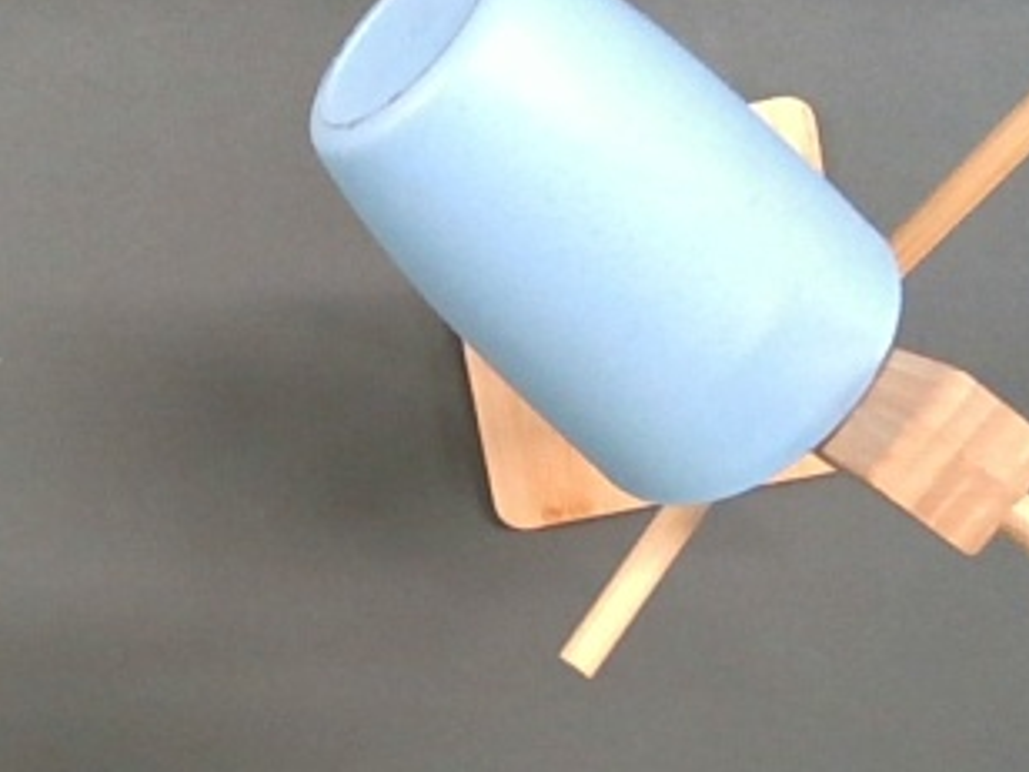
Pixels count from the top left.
Input: For this image, determine the depth of the light blue cup near <572, 192>.
Output: Roughly 0.229m.
Input: Estimate the light blue cup near <572, 192>'s real width, not how big it looks in the image.
Output: Roughly 0.068m.
Input: Please estimate the real-world length of the light blue cup near <572, 192>, taking its longest visible dimension.
Output: Roughly 0.121m.
